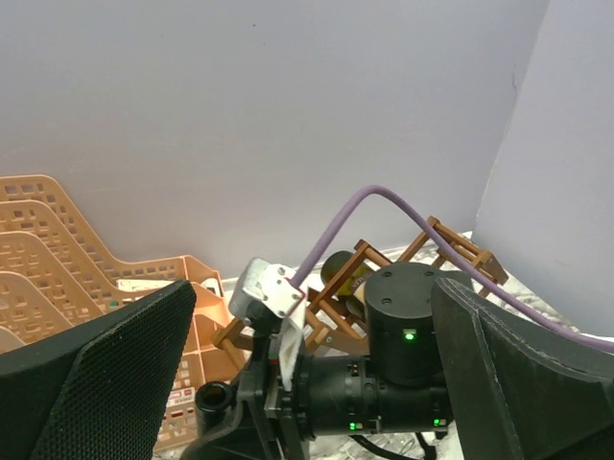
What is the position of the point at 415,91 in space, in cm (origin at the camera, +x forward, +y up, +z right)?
(82.2, 27.8, 21.9)

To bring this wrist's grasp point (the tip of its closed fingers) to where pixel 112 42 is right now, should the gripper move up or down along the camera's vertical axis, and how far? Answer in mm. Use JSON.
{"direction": "up", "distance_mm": 282}

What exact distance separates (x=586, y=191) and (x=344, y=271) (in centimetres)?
57.1

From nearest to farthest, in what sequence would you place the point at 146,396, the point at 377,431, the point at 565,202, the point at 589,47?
the point at 146,396, the point at 377,431, the point at 589,47, the point at 565,202

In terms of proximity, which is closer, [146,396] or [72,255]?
[146,396]

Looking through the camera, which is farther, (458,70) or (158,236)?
(458,70)

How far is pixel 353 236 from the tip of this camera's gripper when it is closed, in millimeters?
825

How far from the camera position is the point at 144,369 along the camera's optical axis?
0.361 ft

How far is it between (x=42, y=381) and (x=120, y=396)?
1.16 inches

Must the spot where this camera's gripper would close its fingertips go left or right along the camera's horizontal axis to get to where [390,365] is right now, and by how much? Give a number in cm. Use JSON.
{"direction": "right", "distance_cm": 5.1}

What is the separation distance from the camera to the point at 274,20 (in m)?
0.655

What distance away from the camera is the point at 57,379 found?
0.248 ft

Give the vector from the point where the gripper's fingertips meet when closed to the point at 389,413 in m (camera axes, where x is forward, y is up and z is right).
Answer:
(0.125, -0.103, 0.053)

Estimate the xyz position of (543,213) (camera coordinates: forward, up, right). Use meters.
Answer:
(0.915, 0.038, 0.541)

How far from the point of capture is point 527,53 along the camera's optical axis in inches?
34.51

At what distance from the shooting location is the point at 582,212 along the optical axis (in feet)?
2.713

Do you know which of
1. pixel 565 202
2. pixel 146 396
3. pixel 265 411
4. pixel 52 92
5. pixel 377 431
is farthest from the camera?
pixel 565 202

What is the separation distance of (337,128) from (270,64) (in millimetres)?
180

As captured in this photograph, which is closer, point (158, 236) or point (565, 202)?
point (158, 236)

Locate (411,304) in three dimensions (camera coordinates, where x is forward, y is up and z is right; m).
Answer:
(0.244, -0.044, 0.062)

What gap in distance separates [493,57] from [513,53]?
0.055 metres

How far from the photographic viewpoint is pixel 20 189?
0.638 m

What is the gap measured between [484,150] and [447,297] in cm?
96.6

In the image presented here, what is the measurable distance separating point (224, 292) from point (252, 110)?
0.362m

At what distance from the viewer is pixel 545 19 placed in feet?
2.763

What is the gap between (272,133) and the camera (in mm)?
756

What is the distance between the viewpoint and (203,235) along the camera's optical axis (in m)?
0.814
